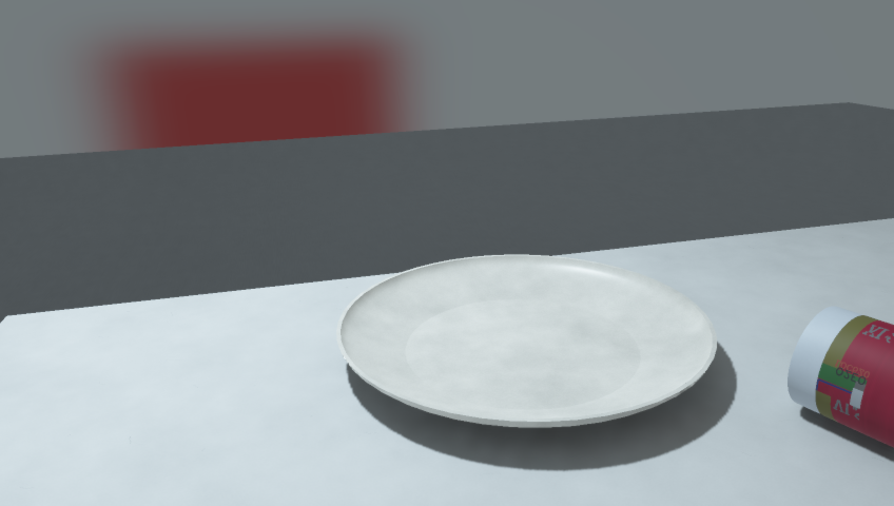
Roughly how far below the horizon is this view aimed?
20 degrees
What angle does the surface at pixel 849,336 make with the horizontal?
32 degrees
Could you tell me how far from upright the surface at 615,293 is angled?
67 degrees
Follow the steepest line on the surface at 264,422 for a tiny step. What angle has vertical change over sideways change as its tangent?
0 degrees
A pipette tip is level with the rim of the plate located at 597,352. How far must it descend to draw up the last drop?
21 mm
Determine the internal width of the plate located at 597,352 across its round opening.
231 mm
